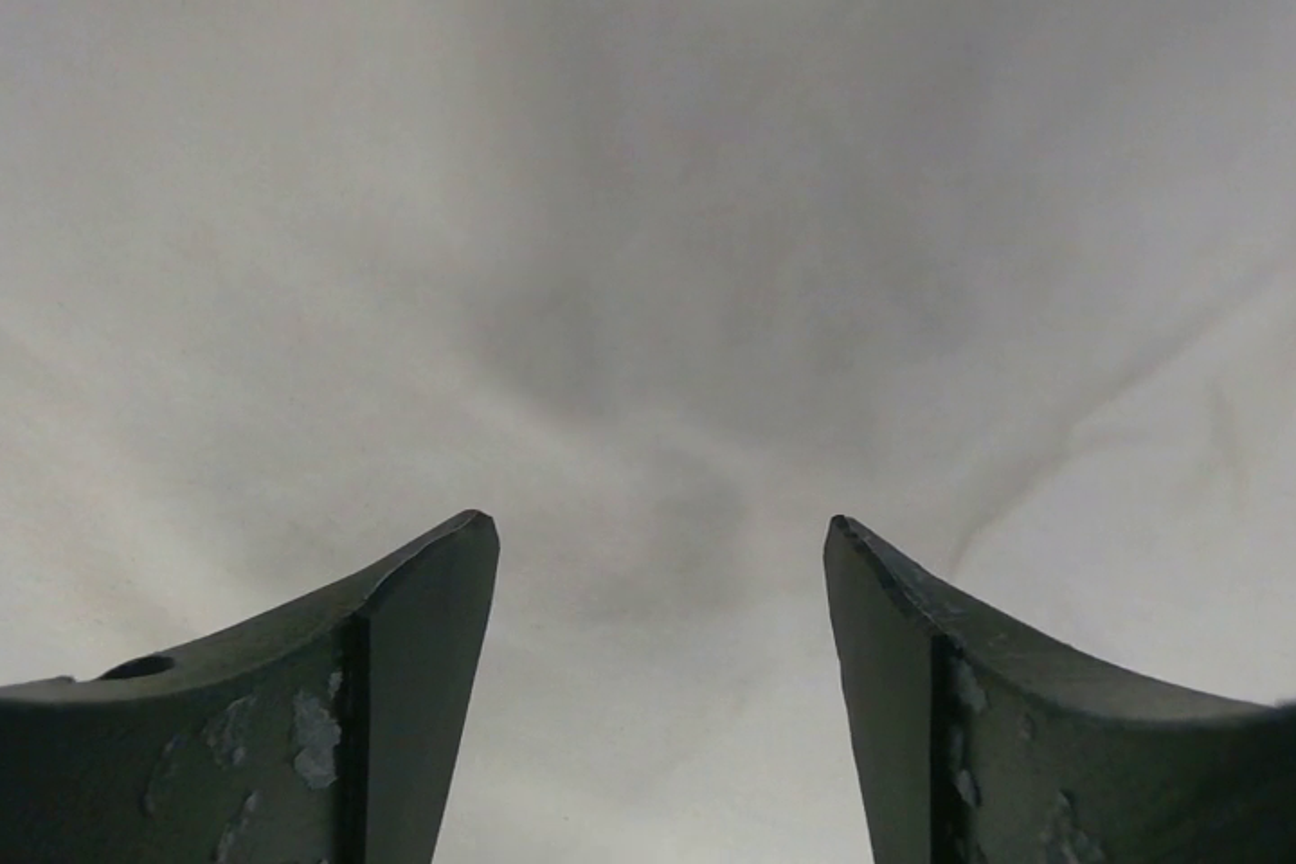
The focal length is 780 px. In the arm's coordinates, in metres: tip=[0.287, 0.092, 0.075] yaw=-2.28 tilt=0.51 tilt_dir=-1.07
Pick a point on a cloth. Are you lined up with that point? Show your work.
Cloth: pixel (666, 278)
Where the gripper would land: (621, 410)
Offset right in the image ≈ 0.011 m
Offset up in the image ≈ 0.035 m
Image right, in the arm's axes = (cos(yaw), sin(yaw)) = (cos(-2.28), sin(-2.28)) = (-0.651, -0.759)
Image up, in the arm's axes = (-sin(yaw), cos(yaw)) = (0.759, -0.651)
Move = offset right * image right + offset up * image up = 0.011 * (-0.651, -0.759) + 0.035 * (0.759, -0.651) = (0.019, -0.031) m
Target = tip + move = (0.287, 0.092) + (0.019, -0.031) = (0.306, 0.061) m
Distance to move = sqrt(0.019^2 + (-0.031)^2) = 0.036 m
Lined up (within 0.02 m)? 0.036 >= 0.02, so no
